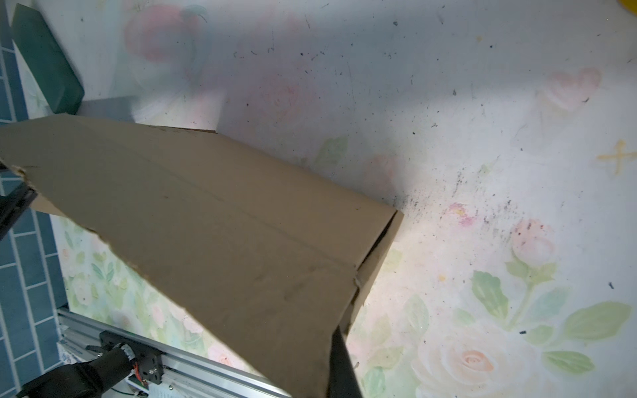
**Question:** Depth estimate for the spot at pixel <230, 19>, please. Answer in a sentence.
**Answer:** Along the camera's viewing axis, the spot at pixel <230, 19> is 300 mm out.

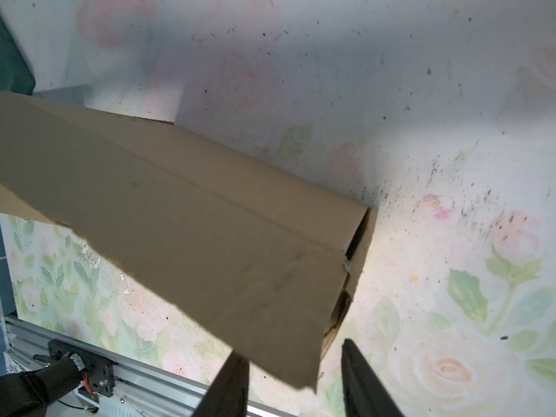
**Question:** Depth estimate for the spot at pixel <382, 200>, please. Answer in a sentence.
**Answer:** Along the camera's viewing axis, the spot at pixel <382, 200> is 236 mm out.

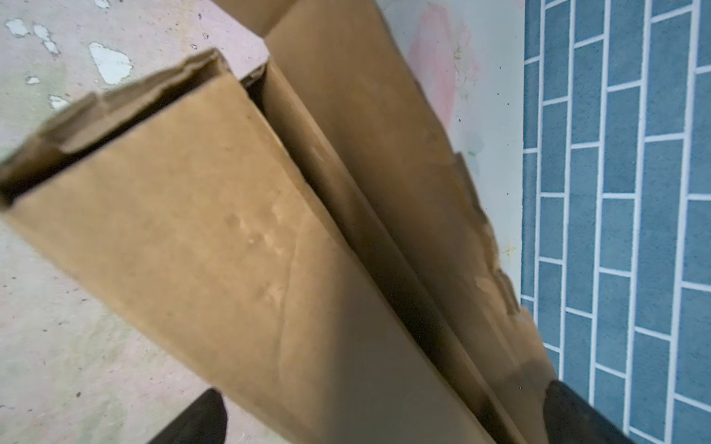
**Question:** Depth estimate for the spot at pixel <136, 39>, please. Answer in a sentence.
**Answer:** Along the camera's viewing axis, the spot at pixel <136, 39> is 205 mm out.

